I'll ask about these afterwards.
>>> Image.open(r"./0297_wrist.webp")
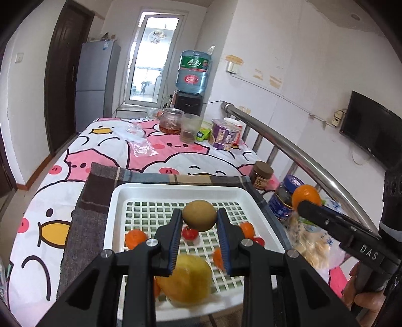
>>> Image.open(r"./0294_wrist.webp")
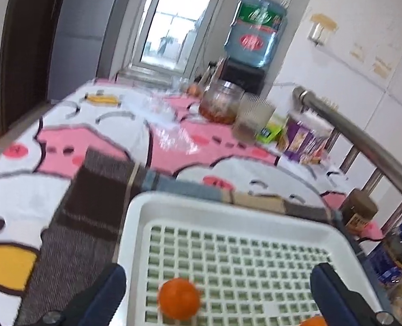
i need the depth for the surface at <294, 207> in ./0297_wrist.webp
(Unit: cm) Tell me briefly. 14.7 centimeters from the camera.
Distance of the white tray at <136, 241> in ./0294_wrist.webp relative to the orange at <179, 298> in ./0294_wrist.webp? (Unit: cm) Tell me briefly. ~7.5 centimeters
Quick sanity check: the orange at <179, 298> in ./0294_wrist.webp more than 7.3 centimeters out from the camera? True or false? true
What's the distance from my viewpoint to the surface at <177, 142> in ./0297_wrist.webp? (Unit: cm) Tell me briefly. About 61.4 centimeters from the camera.
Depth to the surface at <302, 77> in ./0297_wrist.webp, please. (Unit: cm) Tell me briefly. Estimated at 106.9 centimeters.
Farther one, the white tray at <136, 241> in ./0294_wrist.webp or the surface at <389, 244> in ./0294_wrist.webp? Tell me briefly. The surface at <389, 244> in ./0294_wrist.webp, by depth.
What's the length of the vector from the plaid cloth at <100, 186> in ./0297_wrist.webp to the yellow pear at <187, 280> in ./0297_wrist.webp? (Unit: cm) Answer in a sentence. It comes to 29.3 centimeters.
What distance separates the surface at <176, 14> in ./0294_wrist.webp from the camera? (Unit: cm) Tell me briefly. Depth: 256.0 centimeters.
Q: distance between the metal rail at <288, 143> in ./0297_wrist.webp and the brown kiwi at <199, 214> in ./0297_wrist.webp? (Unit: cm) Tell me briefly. Roughly 61.8 centimeters in a straight line.
